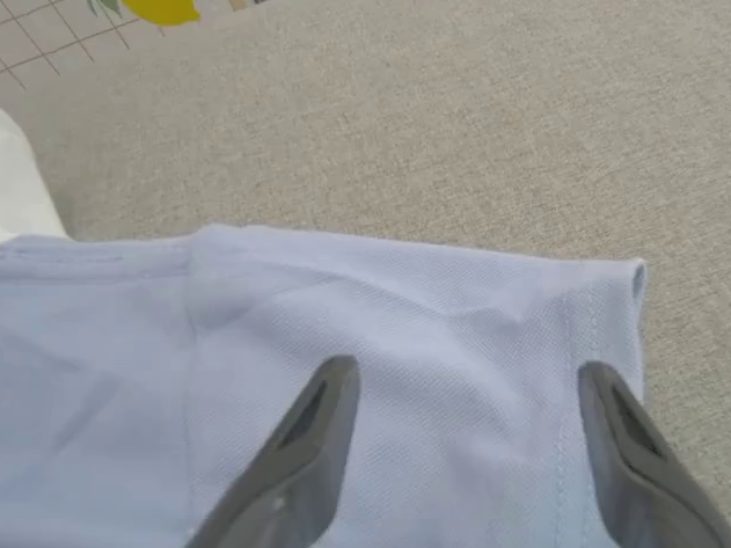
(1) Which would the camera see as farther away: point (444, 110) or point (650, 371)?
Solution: Point (444, 110).
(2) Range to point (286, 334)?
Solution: 173 millimeters.
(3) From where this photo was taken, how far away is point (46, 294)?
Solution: 203 millimeters.
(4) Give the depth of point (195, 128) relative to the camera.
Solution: 268 millimeters.
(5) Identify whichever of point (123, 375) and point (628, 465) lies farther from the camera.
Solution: Point (123, 375).
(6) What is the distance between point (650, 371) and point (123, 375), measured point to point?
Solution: 157 millimeters.
